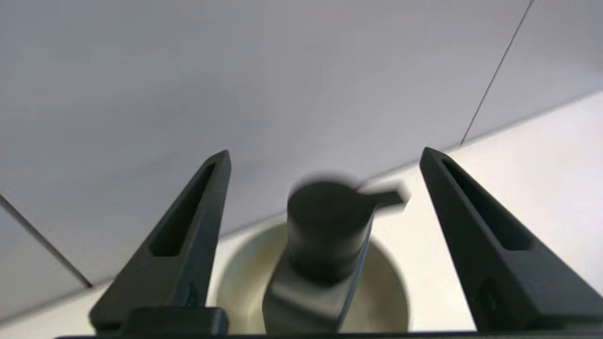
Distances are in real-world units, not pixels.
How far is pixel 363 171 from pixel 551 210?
8.60 inches

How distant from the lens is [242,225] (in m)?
0.29

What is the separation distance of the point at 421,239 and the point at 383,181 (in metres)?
0.08

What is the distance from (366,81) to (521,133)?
0.33 meters

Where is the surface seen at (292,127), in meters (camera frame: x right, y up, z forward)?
(-0.005, 0.030, 0.233)

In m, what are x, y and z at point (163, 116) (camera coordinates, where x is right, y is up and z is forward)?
(-0.081, 0.030, 0.180)

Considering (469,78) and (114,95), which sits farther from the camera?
(469,78)

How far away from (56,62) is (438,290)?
0.31 metres

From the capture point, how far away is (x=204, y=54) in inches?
6.50

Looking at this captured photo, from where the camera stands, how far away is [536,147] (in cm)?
40.9

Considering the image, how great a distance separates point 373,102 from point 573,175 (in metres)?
0.31

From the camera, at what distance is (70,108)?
0.16 meters

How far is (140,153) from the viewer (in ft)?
0.63

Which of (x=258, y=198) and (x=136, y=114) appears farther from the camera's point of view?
(x=258, y=198)

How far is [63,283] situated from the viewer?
0.24 metres

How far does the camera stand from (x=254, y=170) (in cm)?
25.0

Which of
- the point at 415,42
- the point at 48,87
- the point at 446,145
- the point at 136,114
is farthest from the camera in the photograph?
the point at 446,145

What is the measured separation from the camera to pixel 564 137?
42.3 centimetres

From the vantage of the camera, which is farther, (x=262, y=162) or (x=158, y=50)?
(x=262, y=162)

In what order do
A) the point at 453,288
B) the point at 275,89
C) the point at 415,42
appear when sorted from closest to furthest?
the point at 275,89 → the point at 415,42 → the point at 453,288

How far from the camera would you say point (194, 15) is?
150mm

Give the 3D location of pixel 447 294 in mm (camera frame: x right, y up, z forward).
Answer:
(131, -112, 266)

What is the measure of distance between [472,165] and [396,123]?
0.537 ft
